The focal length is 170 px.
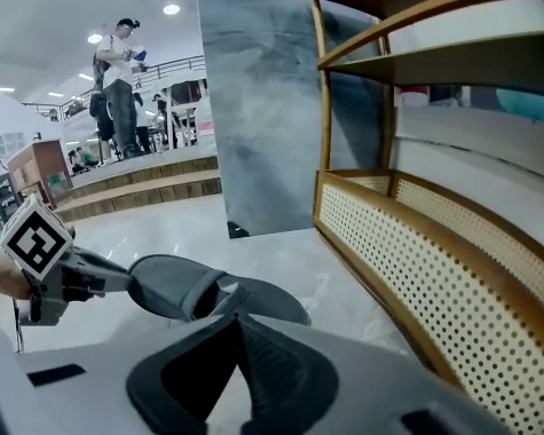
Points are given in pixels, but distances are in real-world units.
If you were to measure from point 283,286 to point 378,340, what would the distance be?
0.205 metres

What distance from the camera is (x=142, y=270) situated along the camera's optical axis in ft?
0.738

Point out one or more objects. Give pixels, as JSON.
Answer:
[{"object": "perforated back panel", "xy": [441, 274]}, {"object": "slipper", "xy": [199, 285]}]

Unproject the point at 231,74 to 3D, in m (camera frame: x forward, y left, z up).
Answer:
(0.345, 0.080, 0.345)

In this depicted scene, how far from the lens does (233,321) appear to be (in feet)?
0.294

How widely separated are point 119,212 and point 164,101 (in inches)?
55.16

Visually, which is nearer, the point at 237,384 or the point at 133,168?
the point at 237,384

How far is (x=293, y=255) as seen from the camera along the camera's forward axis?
17.69 inches

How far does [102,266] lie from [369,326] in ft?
1.548

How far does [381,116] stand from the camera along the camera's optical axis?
47.8cm

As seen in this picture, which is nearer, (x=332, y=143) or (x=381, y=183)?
(x=332, y=143)

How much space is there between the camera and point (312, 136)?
455mm

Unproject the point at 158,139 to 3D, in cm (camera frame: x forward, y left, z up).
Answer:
(166.9, 129.4, 96.3)

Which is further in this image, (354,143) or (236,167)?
(354,143)

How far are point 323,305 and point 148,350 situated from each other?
12.71 inches

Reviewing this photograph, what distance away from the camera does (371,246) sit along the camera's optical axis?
30.2 centimetres

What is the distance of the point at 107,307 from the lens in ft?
0.803

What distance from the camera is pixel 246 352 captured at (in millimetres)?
84
